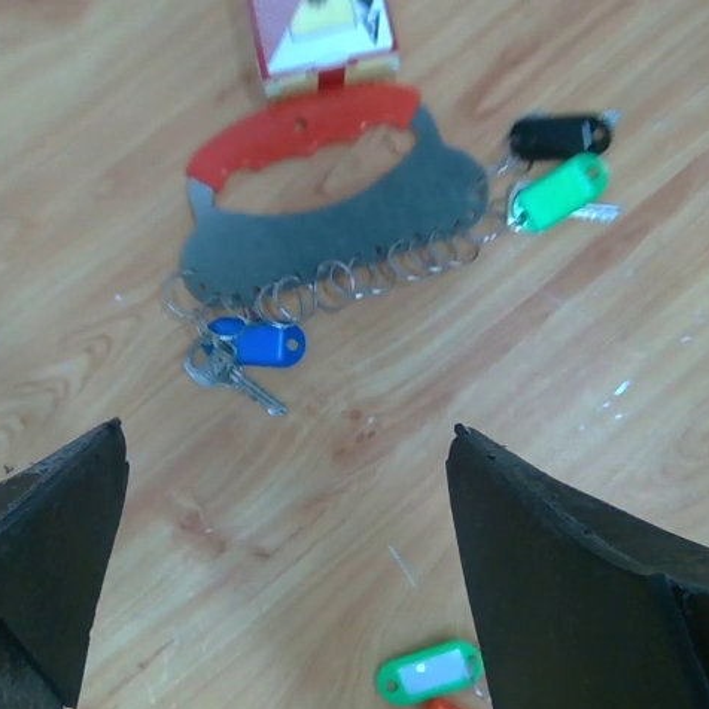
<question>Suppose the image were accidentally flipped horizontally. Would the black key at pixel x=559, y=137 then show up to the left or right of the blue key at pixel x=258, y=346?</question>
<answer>left</answer>
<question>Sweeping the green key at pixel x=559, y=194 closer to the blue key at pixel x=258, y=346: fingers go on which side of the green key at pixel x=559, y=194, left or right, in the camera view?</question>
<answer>right</answer>
